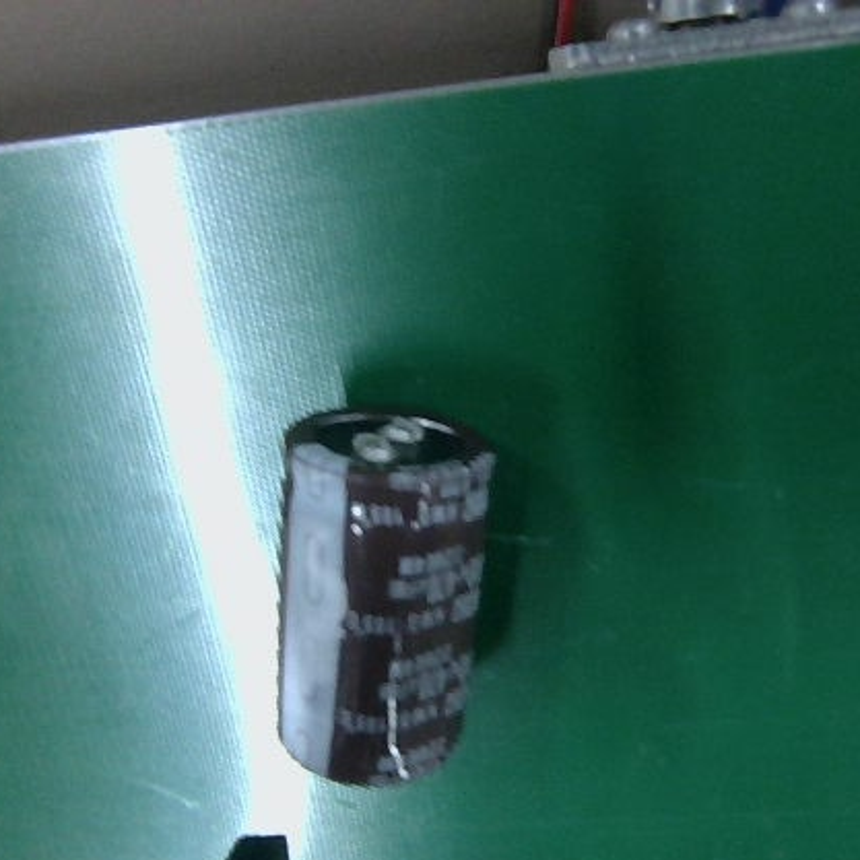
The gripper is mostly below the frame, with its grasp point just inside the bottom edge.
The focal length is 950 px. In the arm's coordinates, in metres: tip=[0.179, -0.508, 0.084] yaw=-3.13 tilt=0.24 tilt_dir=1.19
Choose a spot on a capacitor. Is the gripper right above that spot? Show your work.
Capacitor: at (386, 489)
Where the gripper would land: (577, 796)
Offset right in the image ≈ -0.025 m
Offset up in the image ≈ 0.068 m
Image right, in the arm's axes = (cos(yaw), sin(yaw)) = (cos(-3.13), sin(-3.13)) = (-1.000, -0.012)
Image up, in the arm's axes = (-sin(yaw), cos(yaw)) = (0.012, -1.000)
Move = offset right · image right + offset up · image up = -0.025 · (-1.000, -0.012) + 0.068 · (0.012, -1.000) = (0.026, -0.068) m
New position = tip + move = (0.179, -0.508) + (0.026, -0.068) = (0.205, -0.576) m
Distance to move = √(0.026² + (-0.068)²) = 0.073 m
Lined up (within 0.02 m)? 0.073 ≥ 0.02, so no
